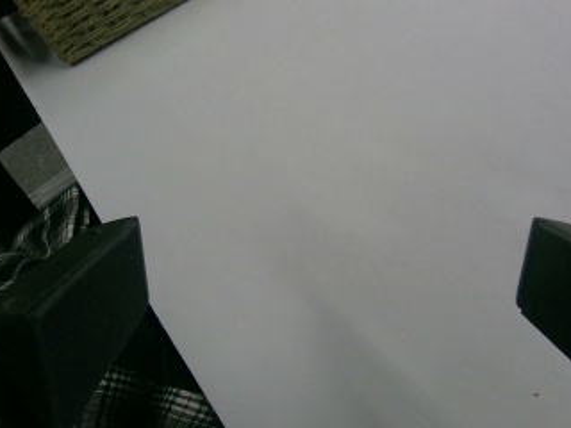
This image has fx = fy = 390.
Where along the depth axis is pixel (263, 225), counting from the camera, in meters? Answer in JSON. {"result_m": 0.226}
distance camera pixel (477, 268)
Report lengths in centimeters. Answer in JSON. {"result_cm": 18.6}
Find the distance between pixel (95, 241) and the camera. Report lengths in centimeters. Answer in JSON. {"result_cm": 7.9}
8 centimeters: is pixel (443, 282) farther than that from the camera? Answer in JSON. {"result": true}
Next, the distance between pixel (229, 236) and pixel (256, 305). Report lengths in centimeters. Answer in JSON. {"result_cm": 4.7}
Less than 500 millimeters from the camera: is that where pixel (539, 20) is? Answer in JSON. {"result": true}
